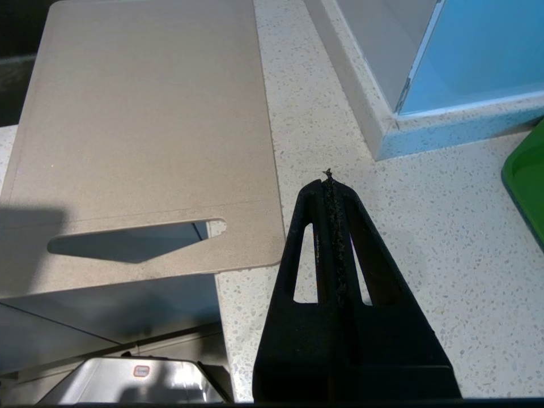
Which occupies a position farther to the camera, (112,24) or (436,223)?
(112,24)

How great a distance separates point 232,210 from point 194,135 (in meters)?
0.10

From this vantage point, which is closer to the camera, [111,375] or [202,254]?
[202,254]

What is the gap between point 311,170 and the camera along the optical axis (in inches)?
14.10

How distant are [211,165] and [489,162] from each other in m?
0.28

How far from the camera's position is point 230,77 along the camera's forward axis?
1.370 ft

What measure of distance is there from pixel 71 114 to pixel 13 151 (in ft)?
0.22

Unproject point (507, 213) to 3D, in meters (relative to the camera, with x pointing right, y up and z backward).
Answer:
(0.222, -0.009, -0.331)

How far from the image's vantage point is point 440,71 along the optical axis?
0.958ft

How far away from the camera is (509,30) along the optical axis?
269mm

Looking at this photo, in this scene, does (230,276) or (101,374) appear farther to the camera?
(101,374)

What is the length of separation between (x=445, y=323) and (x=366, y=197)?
0.417 ft

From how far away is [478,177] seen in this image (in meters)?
0.35

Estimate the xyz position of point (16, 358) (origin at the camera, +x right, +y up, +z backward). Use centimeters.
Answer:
(-60.8, -36.9, -89.4)

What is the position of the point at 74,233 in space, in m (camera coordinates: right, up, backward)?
(-0.174, -0.026, -0.331)

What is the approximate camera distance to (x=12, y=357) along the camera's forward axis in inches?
33.89

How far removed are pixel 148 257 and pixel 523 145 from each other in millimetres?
374

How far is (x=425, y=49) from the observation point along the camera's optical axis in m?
0.27

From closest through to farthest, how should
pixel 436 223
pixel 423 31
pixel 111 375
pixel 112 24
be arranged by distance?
pixel 423 31, pixel 436 223, pixel 112 24, pixel 111 375

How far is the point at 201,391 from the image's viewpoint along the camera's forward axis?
85.7 centimetres

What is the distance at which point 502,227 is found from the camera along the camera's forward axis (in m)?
0.32

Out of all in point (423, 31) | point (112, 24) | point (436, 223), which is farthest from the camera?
point (112, 24)

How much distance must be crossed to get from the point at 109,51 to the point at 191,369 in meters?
0.72
